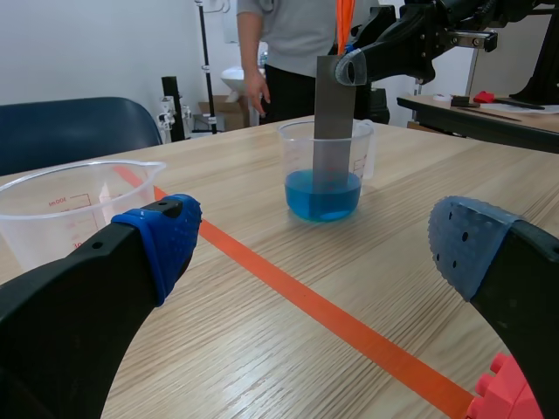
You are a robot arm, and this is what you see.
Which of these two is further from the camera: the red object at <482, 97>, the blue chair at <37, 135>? red object
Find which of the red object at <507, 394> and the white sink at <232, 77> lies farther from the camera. white sink
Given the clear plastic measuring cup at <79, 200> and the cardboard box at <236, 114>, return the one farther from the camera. cardboard box
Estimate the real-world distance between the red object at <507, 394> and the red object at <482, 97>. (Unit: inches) 41.4
